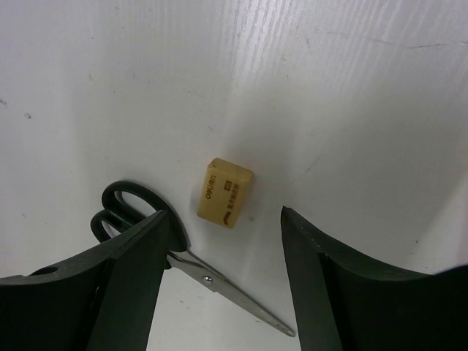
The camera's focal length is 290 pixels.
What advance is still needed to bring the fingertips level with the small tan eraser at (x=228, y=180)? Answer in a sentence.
Measured along the approach axis, the fingertips are short of the small tan eraser at (x=228, y=180) by 1.1 centimeters.

